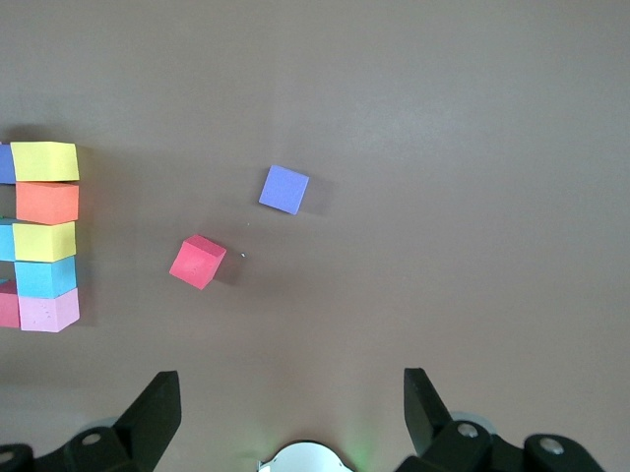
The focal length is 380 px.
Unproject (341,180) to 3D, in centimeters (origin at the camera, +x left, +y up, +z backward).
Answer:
(-3.9, 9.5, -63.3)

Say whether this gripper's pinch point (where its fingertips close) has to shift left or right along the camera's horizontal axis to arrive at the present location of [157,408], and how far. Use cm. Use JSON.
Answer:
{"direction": "left", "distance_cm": 4.3}

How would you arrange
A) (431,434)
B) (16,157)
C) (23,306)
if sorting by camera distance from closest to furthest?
(431,434), (16,157), (23,306)

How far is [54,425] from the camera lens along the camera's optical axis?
0.74 metres

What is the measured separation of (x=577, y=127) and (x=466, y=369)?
1.476 ft

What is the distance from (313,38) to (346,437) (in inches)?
27.81

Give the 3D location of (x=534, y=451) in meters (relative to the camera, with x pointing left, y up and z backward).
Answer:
(-0.054, -0.054, -0.094)

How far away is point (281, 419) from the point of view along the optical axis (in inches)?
28.30

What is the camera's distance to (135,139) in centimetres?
62.9

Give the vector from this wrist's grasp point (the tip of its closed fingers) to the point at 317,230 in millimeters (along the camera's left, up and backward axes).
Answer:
(-11, 72, -486)

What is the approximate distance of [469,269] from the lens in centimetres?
65.5

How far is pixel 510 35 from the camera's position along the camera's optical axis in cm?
58.3

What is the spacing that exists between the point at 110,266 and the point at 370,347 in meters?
0.49

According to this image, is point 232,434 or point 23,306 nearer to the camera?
point 23,306

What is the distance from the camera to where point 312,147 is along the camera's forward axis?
62.4 centimetres

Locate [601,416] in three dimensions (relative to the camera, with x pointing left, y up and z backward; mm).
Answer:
(-526, -331, -698)

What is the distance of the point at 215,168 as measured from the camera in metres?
0.64

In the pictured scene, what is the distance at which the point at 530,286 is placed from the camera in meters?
0.66

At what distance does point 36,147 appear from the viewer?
22.71 inches

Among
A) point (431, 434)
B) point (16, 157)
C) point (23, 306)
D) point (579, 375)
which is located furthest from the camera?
point (579, 375)

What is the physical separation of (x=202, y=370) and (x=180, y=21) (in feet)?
1.96

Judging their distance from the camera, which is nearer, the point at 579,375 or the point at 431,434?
the point at 431,434

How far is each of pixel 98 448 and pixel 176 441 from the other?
753 mm

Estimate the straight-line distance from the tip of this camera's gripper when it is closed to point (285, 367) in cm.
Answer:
56.6

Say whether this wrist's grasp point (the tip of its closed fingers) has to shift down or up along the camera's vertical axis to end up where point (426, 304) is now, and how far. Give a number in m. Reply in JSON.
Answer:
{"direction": "down", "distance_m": 0.058}

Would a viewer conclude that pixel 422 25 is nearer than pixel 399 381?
Yes

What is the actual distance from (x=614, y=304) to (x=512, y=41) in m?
0.48
